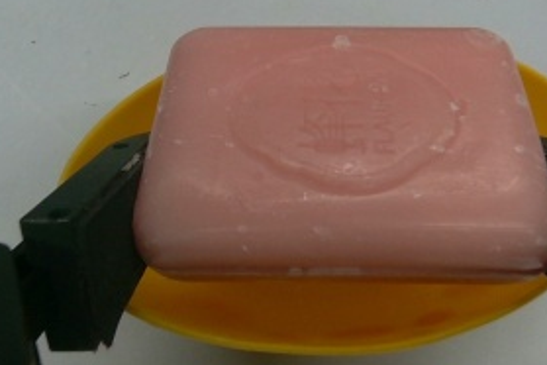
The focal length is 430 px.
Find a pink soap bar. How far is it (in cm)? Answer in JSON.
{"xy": [346, 163], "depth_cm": 7.3}
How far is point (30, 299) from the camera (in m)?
0.064
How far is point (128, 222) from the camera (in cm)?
7.4
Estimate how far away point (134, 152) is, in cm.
8.3
